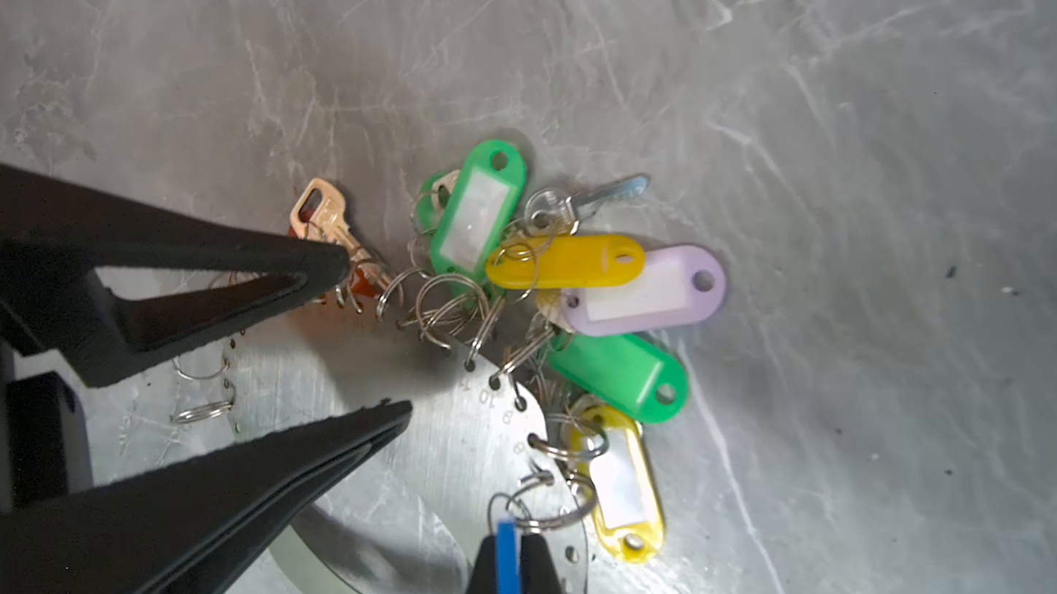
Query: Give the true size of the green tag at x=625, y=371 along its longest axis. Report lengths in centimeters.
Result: 3.9 centimeters.
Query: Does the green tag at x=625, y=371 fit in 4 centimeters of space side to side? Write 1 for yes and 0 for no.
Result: 1
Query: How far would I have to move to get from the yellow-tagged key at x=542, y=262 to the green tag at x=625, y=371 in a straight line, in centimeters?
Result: 4.1 centimeters.
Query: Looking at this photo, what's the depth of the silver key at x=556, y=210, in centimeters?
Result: 16.3 centimeters.
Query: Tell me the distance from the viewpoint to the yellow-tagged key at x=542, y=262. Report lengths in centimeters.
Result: 15.5 centimeters.
